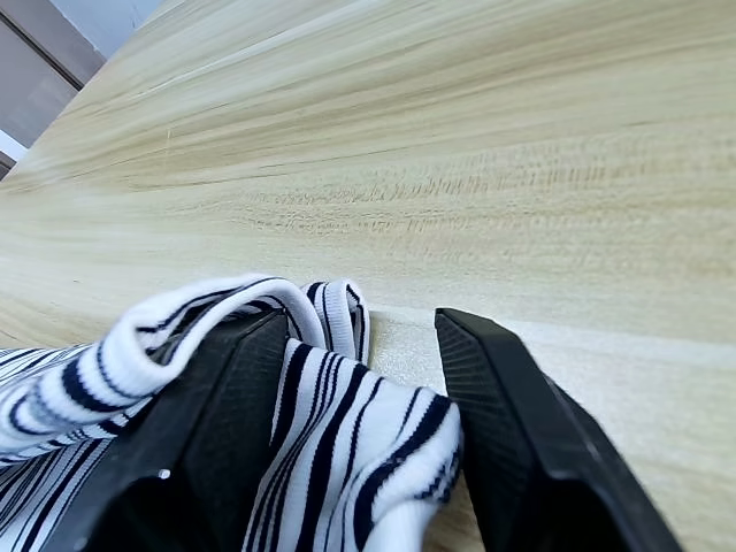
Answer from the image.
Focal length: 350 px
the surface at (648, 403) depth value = 7.7 centimetres
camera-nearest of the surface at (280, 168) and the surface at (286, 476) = the surface at (286, 476)
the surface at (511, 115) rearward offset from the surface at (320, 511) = 6.0 centimetres
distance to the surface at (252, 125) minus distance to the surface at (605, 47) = 9.7 centimetres
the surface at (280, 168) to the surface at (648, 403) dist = 18.2 centimetres
